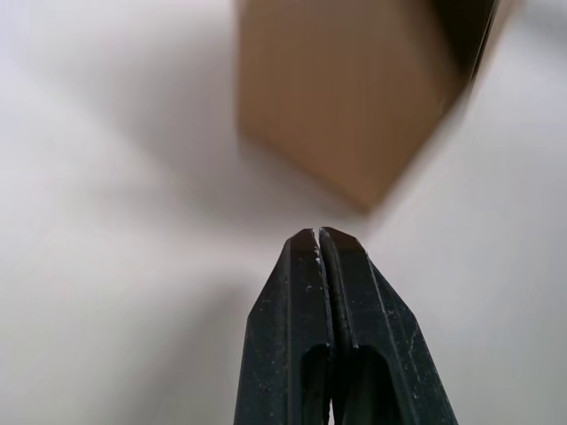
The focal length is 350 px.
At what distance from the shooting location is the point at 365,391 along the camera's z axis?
0.059 m

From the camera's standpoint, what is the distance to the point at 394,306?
0.064 metres

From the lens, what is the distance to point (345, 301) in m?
0.063

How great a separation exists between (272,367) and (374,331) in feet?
0.059

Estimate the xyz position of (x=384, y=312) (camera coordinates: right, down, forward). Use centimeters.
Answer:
(1.8, 1.8, 6.2)

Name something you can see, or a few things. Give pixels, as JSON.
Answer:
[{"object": "box", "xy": [345, 89]}]

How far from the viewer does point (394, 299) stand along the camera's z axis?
65mm

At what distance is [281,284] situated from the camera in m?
0.070

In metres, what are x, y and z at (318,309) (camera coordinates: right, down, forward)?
(0.006, 0.018, 0.063)

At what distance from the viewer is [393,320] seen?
0.199ft

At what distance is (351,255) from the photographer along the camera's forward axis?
0.239 ft

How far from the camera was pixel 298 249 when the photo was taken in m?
0.078
